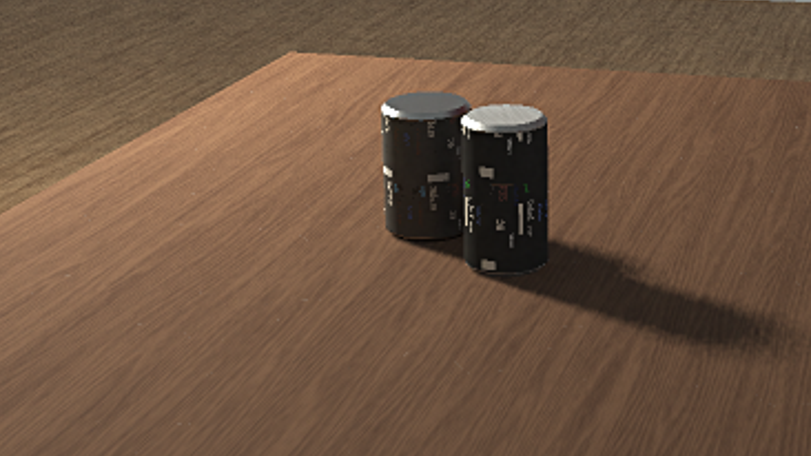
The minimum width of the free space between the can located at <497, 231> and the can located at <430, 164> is 1.4 inches.
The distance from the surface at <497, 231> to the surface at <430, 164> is 3.9 inches.
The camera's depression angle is 20°.
